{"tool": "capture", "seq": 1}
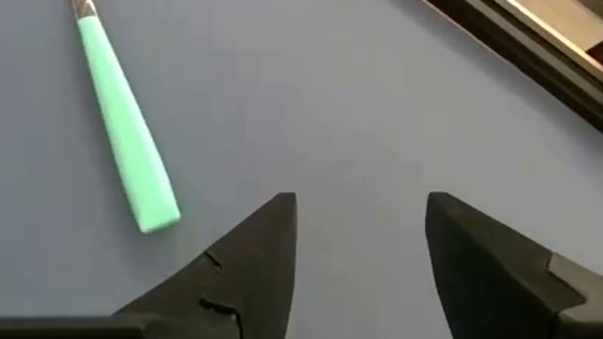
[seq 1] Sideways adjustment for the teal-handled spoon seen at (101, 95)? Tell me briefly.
I'd say 118 millimeters to the left.
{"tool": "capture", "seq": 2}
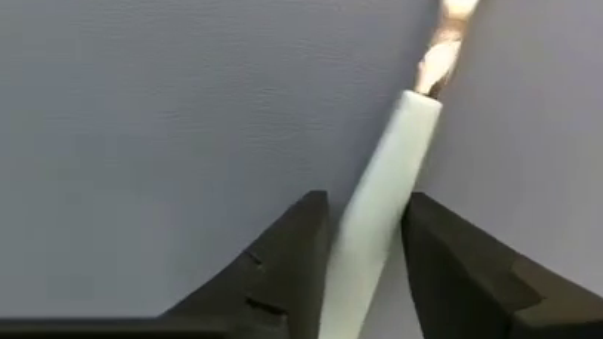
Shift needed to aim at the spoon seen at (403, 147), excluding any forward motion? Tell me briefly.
Just 4 millimeters to the right and 21 millimeters up.
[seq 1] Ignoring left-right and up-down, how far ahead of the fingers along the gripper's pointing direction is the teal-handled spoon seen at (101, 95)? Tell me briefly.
122 millimeters.
